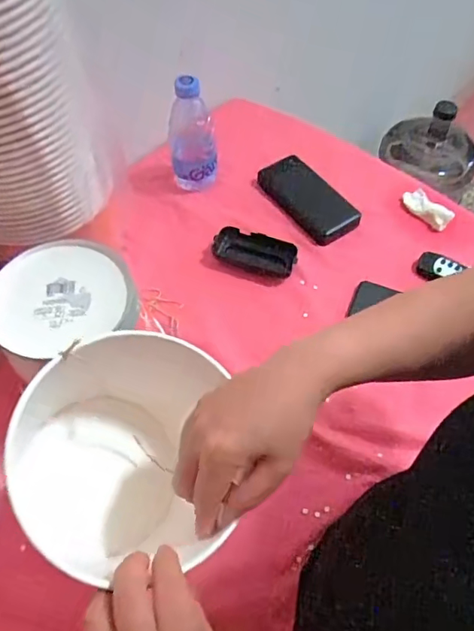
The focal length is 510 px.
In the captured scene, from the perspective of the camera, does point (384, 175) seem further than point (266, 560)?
Yes

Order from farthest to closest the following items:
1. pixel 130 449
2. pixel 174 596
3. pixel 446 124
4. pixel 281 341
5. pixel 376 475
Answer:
pixel 446 124 > pixel 281 341 > pixel 376 475 > pixel 130 449 > pixel 174 596

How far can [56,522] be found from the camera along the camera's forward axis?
16.44 inches

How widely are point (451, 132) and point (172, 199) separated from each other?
1.004 meters

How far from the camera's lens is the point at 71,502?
16.84 inches

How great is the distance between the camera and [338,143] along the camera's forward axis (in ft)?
2.561

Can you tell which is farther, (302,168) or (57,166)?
(302,168)

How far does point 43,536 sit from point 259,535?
0.204 meters

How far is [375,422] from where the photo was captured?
556mm

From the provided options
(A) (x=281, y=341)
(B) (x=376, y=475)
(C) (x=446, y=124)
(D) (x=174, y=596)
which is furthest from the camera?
(C) (x=446, y=124)

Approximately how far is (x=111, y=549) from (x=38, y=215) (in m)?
0.320

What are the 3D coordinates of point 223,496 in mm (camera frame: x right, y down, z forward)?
(-9, 121, 345)

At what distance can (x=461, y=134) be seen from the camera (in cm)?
139.6

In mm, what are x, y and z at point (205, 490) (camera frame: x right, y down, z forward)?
(-21, 118, 346)

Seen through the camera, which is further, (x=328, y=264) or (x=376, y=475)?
(x=328, y=264)

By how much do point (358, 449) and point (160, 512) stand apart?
0.220m

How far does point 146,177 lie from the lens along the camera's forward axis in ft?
2.349

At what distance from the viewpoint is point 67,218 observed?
0.521 m

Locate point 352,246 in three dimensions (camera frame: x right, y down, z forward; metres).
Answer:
(0.159, -0.095, 0.694)

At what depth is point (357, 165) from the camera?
0.765 metres

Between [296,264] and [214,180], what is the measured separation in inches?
7.11

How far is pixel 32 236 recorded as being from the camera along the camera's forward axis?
0.530 metres

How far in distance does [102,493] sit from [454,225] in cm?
57.3
